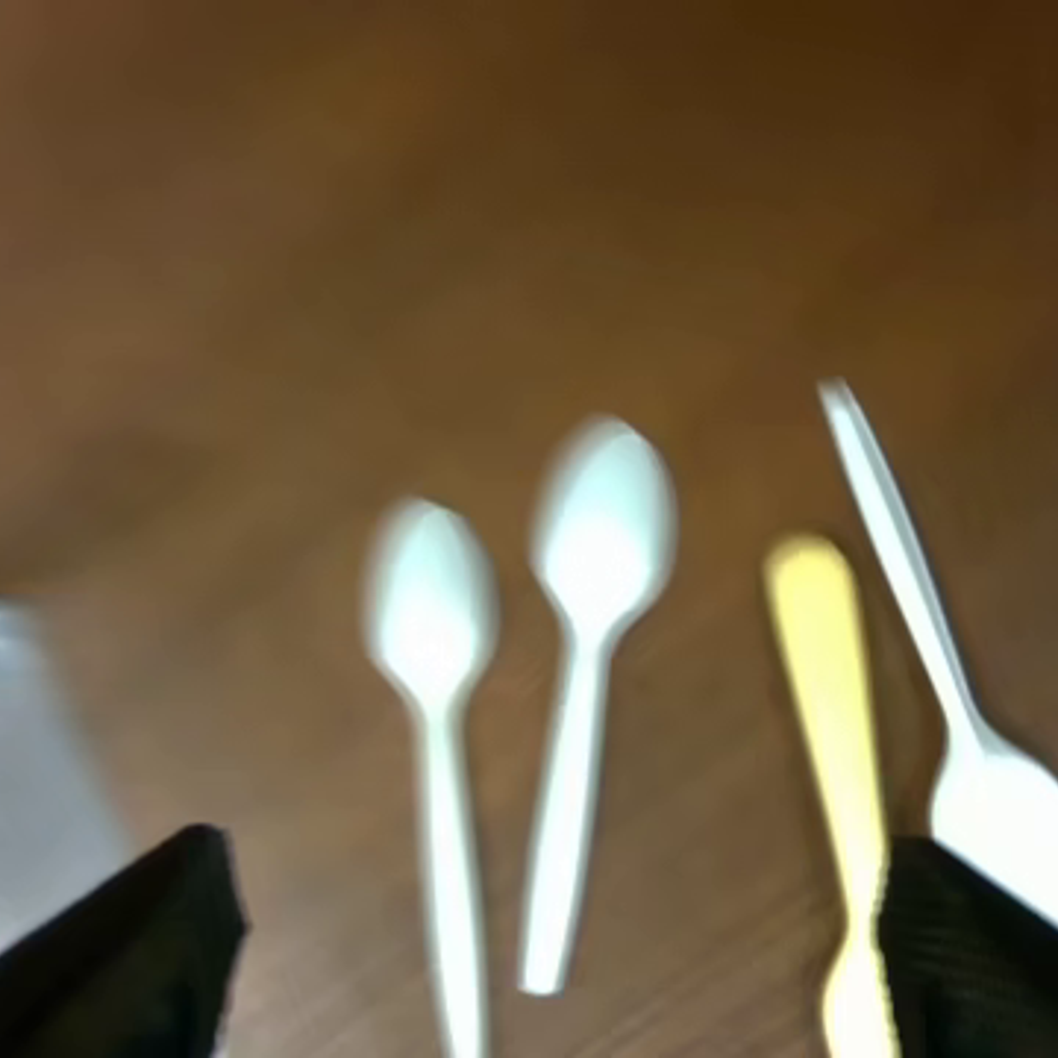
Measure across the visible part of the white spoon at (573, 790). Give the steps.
Actual size: about 16.3 cm
Endpoints: (548, 992), (619, 421)
Size in the image = sqrt((619 - 548)^2 + (992 - 421)^2) = 575 px
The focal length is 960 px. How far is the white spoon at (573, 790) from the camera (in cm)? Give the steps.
Depth = focal length * actual size / size in the image = 960 * 16.3 / 575 = 27.2 cm
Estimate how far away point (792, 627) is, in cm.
26.2
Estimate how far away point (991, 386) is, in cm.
26.1
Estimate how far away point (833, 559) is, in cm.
26.1
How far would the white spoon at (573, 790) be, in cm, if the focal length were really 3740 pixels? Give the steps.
Depth = focal length * actual size / size in the image = 3740 * 16.3 / 575 = 106.0 cm
